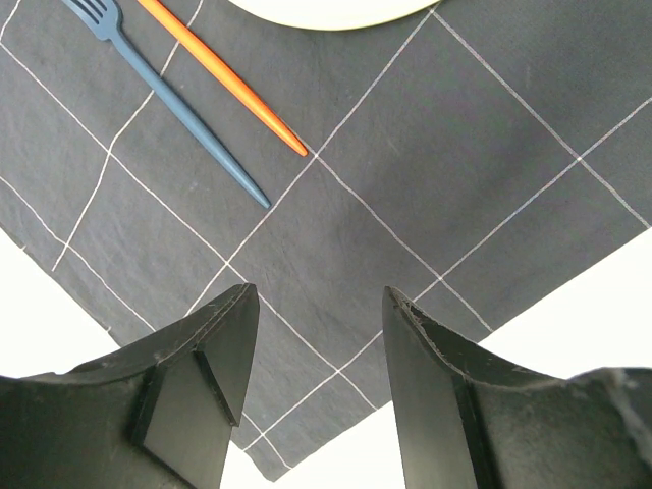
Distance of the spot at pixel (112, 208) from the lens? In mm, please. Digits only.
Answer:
260
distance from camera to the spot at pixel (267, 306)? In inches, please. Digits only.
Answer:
9.8
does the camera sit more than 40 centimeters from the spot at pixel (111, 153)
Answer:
No
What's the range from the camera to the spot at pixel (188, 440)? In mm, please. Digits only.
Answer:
80
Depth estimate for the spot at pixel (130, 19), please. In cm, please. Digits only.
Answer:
22.0
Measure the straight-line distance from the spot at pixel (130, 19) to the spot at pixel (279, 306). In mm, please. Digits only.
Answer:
184
